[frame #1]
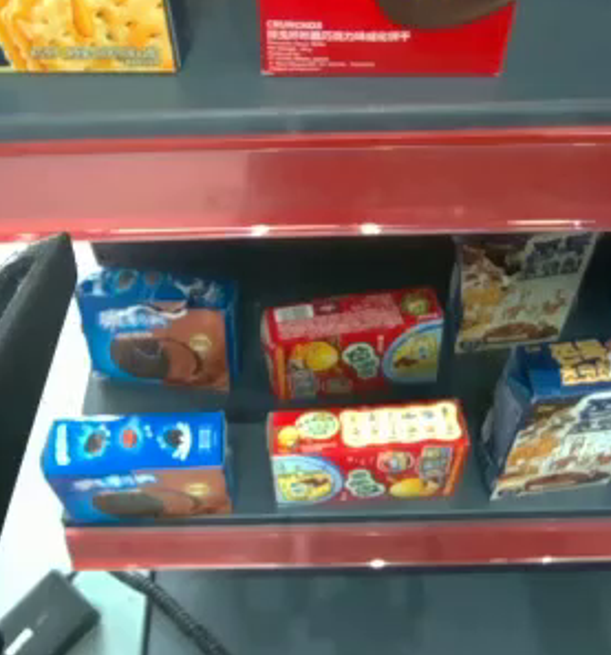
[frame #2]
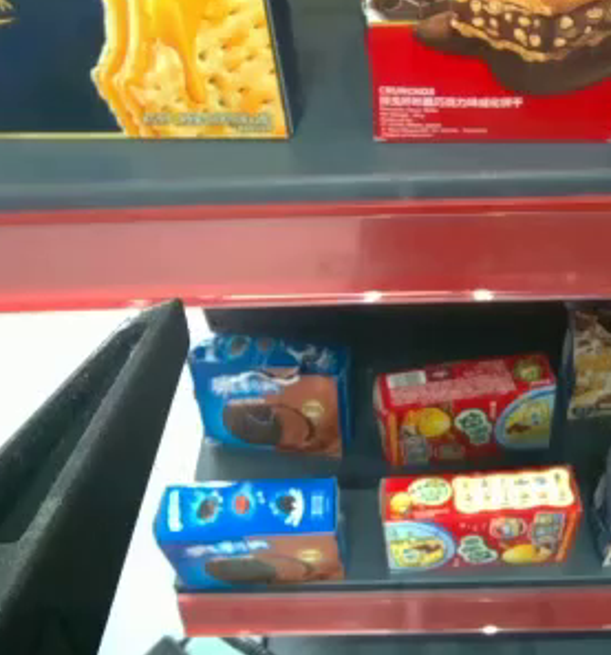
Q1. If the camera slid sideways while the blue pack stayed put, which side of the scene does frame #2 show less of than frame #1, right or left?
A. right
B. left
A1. A. right

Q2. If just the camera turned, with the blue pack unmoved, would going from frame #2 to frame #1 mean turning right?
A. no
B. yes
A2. B. yes

